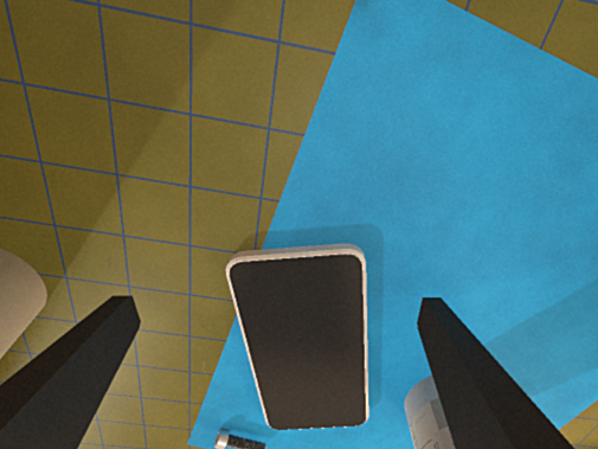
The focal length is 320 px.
**Question:** Compute the depth of the bolt near (238,442) in camera coordinates. Report lengths in millimeters. A rough figure will do.
**Answer:** 239 millimeters

**Question:** Depth ordering question: the phone near (304,332) in front of point (340,448) relative to the camera? Answer yes or no.
**Answer:** yes

**Question:** How do point (1,277) and point (422,8) compare, which is closer to the camera?
**Answer:** point (422,8)

**Question:** Distance from the bolt near (238,442) to the phone near (304,332) in millimeters? A rough figure will do.
**Answer:** 124 millimeters

**Question:** Say which is nearer to the lens: point (360,117) or point (436,273).
**Answer:** point (360,117)

**Question:** Give an estimate of the distance between point (340,448) and point (422,8). Report lengths in millimeters. A rough figure will do.
**Answer:** 293 millimeters

**Question:** the depth at point (269,98) in millimeters? A rough figure will do.
**Answer:** 130 millimeters

**Question:** How far is point (436,273) to point (269,98) in millimeters? A rough figure will do.
**Answer:** 123 millimeters

